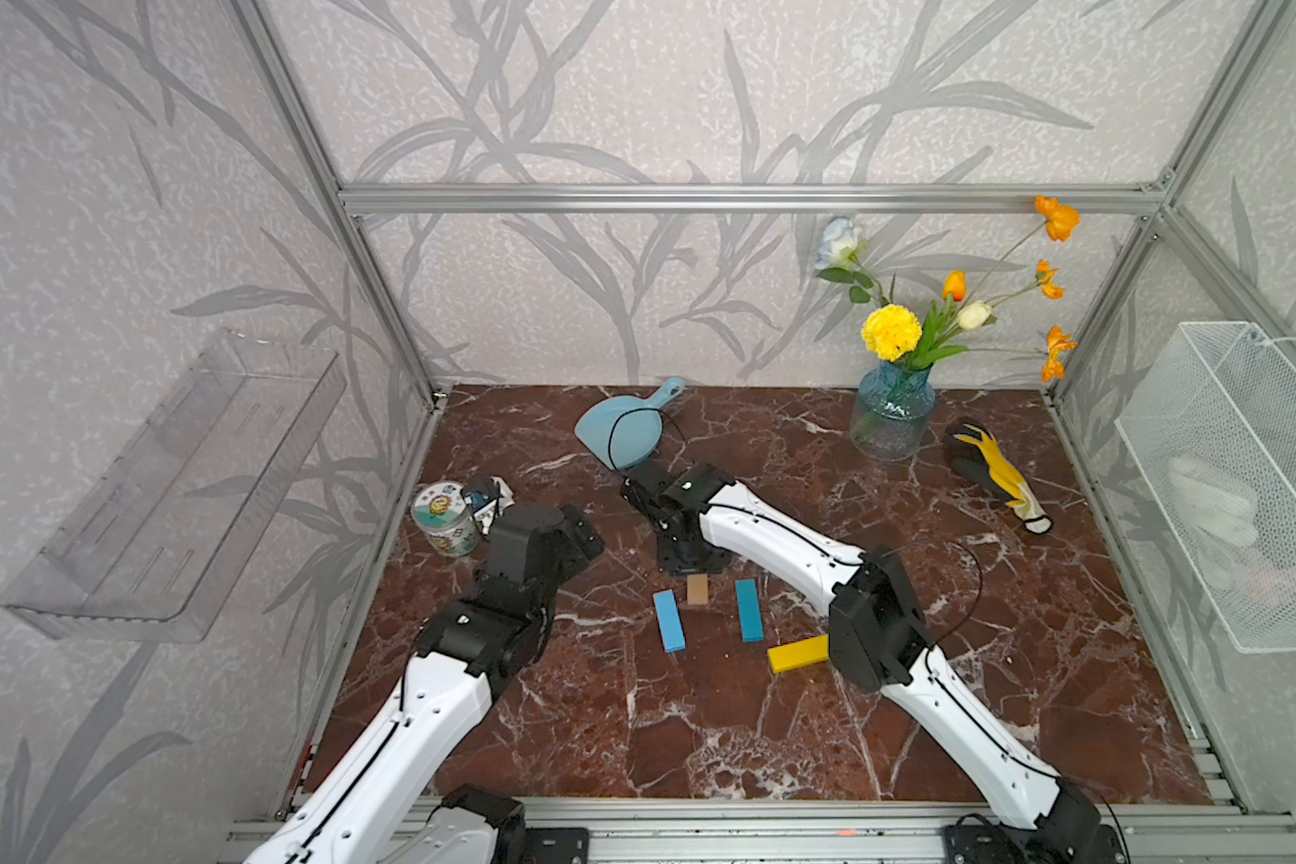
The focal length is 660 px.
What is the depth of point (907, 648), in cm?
67.7
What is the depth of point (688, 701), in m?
0.874
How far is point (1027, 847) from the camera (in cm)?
66.4
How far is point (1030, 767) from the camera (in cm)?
66.0
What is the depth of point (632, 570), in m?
0.999
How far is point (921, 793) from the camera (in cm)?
80.4
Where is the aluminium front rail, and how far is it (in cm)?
(767, 856), 76.7 cm
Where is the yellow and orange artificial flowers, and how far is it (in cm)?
(894, 330), 89.0 cm
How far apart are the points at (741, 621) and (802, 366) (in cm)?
51.5
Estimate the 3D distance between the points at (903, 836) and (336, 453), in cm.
93.8
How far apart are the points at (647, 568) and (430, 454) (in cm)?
45.5
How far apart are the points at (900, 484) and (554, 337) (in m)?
0.654
